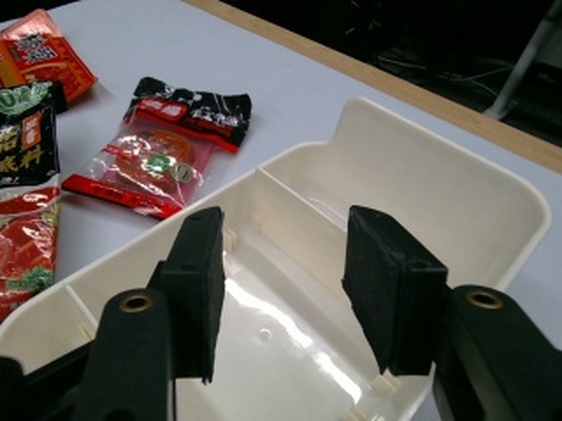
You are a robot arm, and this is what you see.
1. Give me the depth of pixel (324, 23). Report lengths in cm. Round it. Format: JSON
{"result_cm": 157}
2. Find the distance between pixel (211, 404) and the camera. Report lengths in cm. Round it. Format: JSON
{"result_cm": 19}
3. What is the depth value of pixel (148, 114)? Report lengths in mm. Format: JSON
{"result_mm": 324}
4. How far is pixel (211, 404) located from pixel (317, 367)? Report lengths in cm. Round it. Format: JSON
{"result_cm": 6}
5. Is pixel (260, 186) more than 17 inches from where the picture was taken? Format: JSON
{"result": false}
